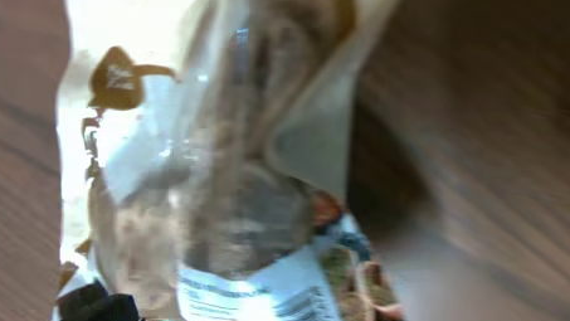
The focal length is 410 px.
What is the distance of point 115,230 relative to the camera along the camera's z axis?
15.6cm

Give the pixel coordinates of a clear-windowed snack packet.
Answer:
[217,174]

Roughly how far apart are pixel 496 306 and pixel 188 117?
132 mm

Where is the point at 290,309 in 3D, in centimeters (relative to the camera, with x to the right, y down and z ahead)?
(0.2, 4.1, 11.3)

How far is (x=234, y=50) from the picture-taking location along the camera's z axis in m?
0.12

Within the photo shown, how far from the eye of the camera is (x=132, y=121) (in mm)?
160

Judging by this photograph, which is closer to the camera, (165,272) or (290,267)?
(290,267)

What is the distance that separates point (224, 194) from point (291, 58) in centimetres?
4.3

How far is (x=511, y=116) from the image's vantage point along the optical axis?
0.13 meters

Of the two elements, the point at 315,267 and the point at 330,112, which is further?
the point at 330,112

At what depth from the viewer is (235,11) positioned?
0.399ft

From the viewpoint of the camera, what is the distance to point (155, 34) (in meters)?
0.15

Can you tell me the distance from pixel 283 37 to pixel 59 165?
12.1cm

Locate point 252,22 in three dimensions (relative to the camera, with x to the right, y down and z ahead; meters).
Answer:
(-0.009, -0.039, 0.120)

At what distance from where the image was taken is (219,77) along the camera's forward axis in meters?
0.13

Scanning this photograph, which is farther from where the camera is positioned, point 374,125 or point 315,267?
point 374,125

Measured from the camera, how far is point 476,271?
0.478ft

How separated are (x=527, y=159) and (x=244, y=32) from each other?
10.3 centimetres
